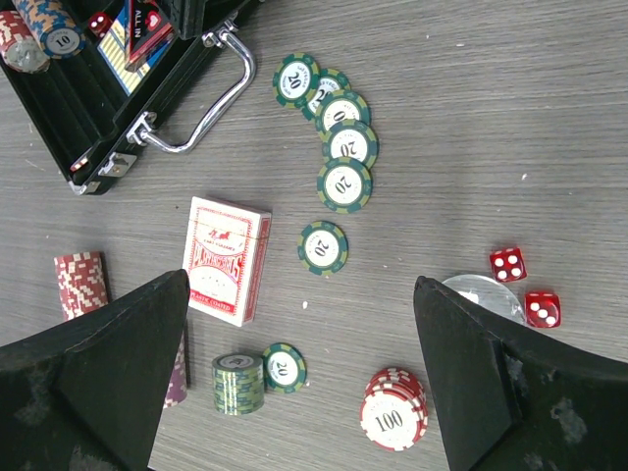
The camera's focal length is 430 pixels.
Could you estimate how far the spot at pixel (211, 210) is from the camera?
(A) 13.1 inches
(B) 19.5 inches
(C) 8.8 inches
A
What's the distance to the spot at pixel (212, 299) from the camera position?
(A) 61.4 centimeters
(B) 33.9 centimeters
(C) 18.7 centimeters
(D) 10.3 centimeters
B
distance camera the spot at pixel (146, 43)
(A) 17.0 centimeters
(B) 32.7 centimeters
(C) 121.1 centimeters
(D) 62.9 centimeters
B
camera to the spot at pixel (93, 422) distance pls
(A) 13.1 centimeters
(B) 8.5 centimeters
B
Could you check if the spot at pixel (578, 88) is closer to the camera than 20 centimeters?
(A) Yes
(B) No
B
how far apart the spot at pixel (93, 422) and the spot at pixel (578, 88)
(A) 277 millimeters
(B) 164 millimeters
A
